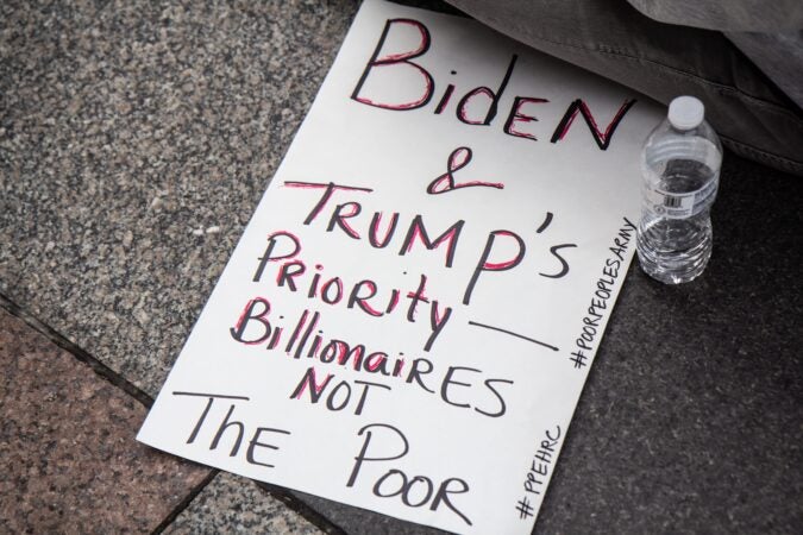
The estimated depth of the bottle label from the camera is 1.2m.
